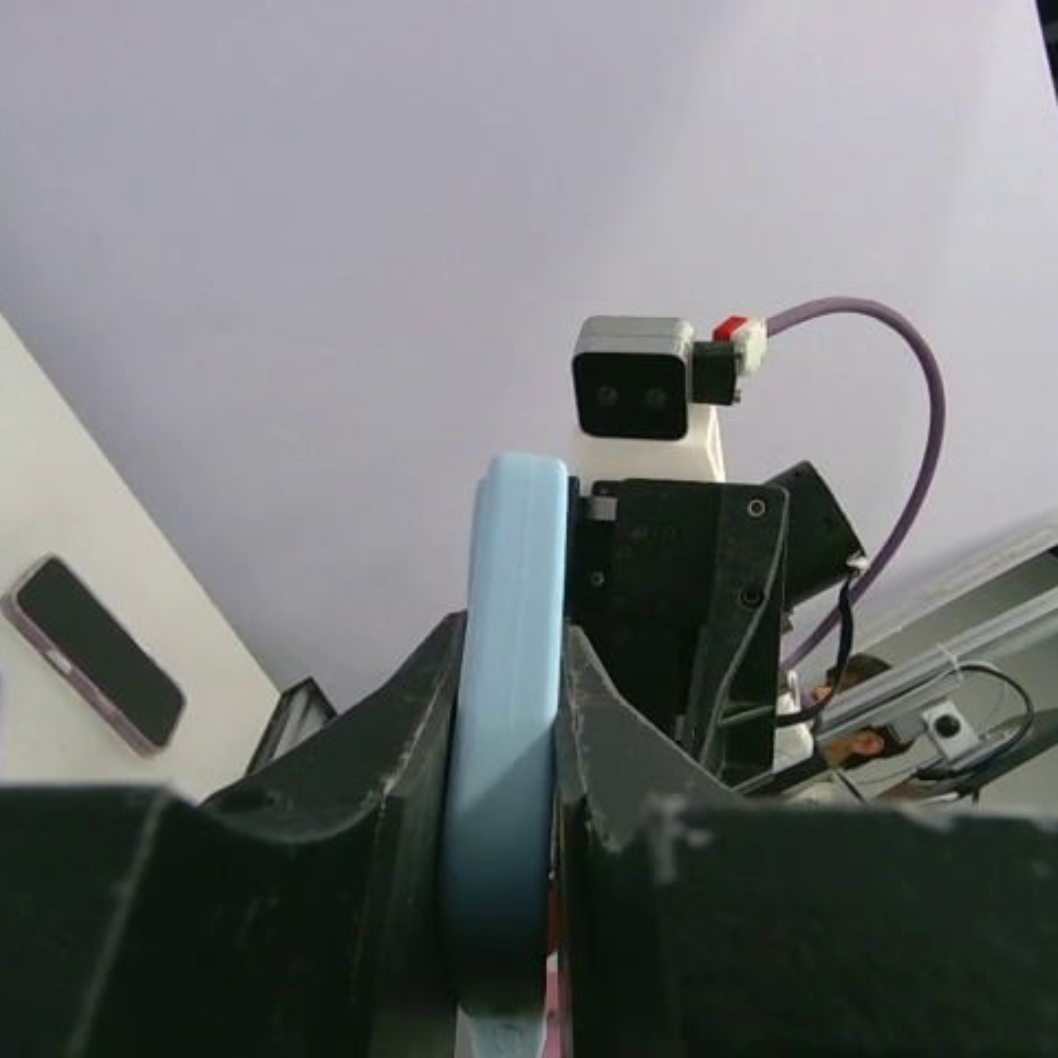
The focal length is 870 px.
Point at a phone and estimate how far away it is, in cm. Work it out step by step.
Position in the image: (51, 605)
Edge pixels: (22, 575), (171, 738)
Size in pixels = sqrt((171 - 22)**2 + (738 - 575)**2) = 221 px
Real size ~ 15.2 cm
Distance = focal length * real size / size in pixels = 870 * 15.2 / 221 = 59.8 cm
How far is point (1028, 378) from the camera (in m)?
0.898
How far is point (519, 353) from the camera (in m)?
0.815
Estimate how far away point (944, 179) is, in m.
0.817
